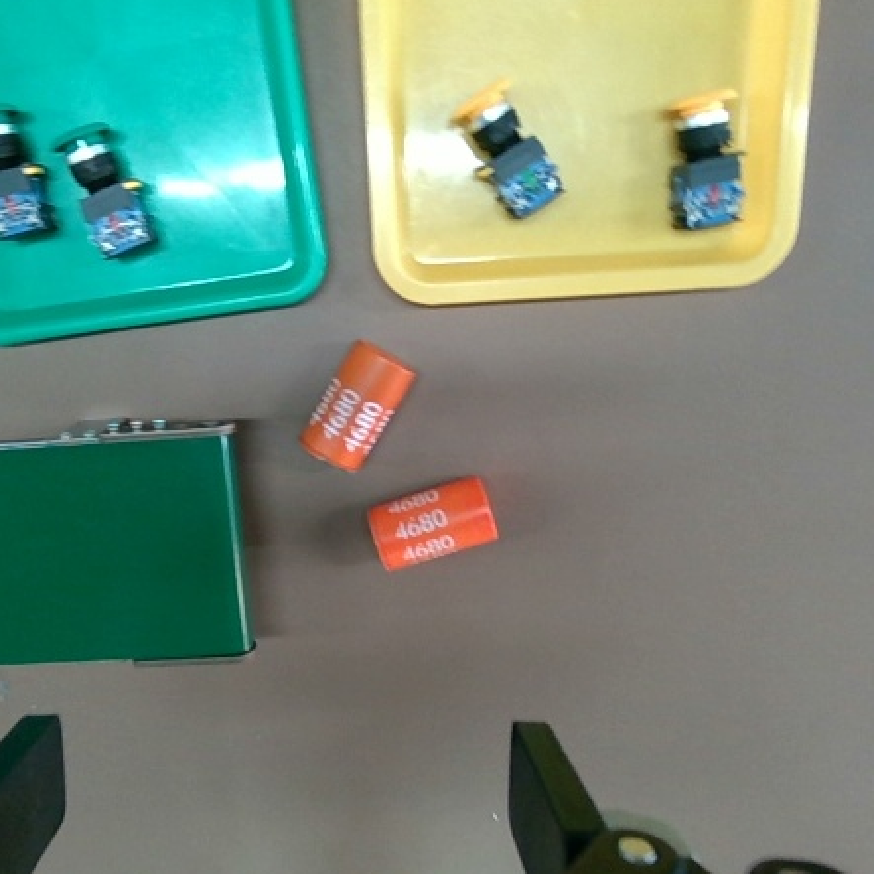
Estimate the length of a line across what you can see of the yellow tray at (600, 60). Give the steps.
Physical span: about 26.6 cm
Edge pixels: (367, 145), (803, 145)
Apparent span = 803 - 367 = 436 px
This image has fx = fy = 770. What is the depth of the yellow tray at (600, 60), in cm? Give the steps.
Distance = focal length * physical span / apparent span = 770 * 26.6 / 436 = 47.0 cm
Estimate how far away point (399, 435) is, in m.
0.543
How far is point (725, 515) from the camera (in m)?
0.550
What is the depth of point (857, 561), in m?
0.556
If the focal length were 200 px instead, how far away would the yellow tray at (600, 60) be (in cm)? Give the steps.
Distance = focal length * physical span / apparent span = 200 * 26.6 / 436 = 12.2 cm
